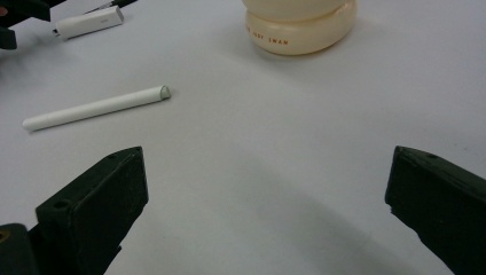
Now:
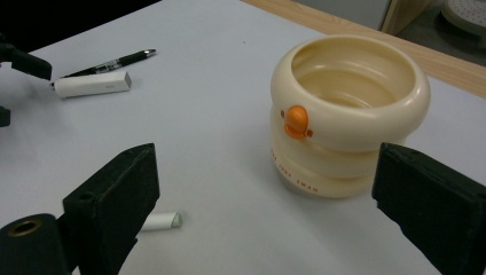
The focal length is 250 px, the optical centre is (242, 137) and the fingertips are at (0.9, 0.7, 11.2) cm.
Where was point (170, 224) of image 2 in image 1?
[159, 95]
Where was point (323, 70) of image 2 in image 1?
out of view
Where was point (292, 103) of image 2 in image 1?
out of view
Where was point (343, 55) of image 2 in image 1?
out of view
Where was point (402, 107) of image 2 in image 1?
out of view
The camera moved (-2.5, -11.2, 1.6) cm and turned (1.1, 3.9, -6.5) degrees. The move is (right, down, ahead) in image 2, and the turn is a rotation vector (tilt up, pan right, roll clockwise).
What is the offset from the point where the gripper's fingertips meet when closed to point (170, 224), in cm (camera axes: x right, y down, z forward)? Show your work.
Same point in image 1: (159, 95)
Lens distortion: small
Corrected for the turn = (159, 95) rotated by (-1.1, -3.9, 6.5) degrees = (145, 89)
Shift in y = 89 − 224 = -135 px
Pixels from centre = 89 − 137 = -48 px
Depth = (focal length × move down − pixels from centre × move ahead) ÷ shift = (250 × (-11.2) − (-48) × 1.6) ÷ (-135) = (-2800 − (-76.8)) ÷ (-135) = -2723.2 ÷ (-135) = 20.2 cm
Right of the camera = (x − centre x) × depth ÷ focal length = (170 − 242) × 20.2 ÷ 250 = -5.8 cm
Down from the camera = (y − centre y) × depth ÷ focal length = (224 − 137) × 20.2 ÷ 250 = 7.0 cm
Offset = (right, down, depth) − fingertips = (-5.8, 7.0, 20.2) − (0.9, 0.7, 11.2) = (-6.7, 6.3, 9.0) cm
If I closed now, would that point be between the fingertips? no
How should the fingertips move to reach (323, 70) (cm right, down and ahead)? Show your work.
Same point in image 1: out of view, so can't triangulate
Depth by eye ≈ 20.2 cm
Right of the camera = (x − centre x) × depth ÷ focal length = (323 − 242) × 20.2 ÷ 250 = 6.5 cm
Down from the camera = (y − centre y) × depth ÷ focal length = (70 − 137) × 20.2 ÷ 250 = -5.4 cm
Offset = (right, down, depth) − fingertips = (6.5, -5.4, 20.2) − (0.9, 0.7, 11.2) = (5.6, -6.1, 9.0) cm
If I closed now, would that point be between the fingertips? no
